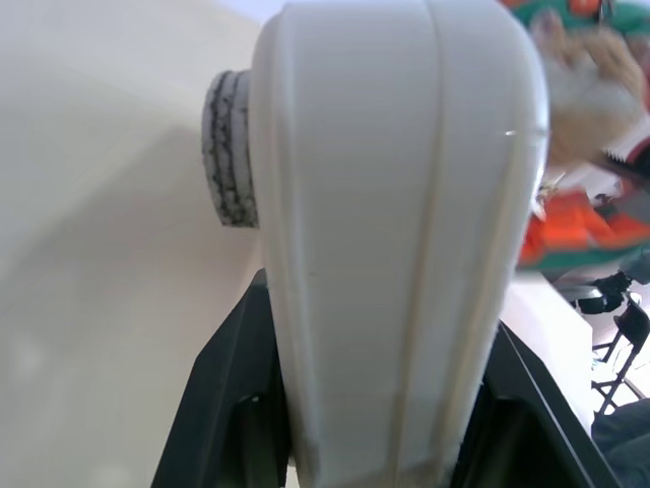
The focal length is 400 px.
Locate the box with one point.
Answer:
(396,234)

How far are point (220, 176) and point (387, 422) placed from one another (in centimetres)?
4.5

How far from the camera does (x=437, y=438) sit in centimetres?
6.0

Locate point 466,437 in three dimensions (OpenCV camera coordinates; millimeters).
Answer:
(22, 30, 61)

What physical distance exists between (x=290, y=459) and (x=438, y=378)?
0.030 m

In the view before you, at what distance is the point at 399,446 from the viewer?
0.061 m

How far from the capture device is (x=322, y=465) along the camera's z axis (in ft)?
0.206

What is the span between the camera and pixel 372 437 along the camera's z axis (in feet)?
0.196

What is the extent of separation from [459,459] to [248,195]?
0.053 meters

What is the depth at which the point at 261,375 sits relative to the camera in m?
0.060

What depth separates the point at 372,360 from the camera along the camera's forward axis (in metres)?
0.056

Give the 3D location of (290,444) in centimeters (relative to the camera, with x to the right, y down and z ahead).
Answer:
(-0.6, 3.3, 6.5)

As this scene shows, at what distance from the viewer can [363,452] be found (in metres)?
0.061

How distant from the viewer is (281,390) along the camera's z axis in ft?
0.200

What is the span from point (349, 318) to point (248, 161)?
0.028m
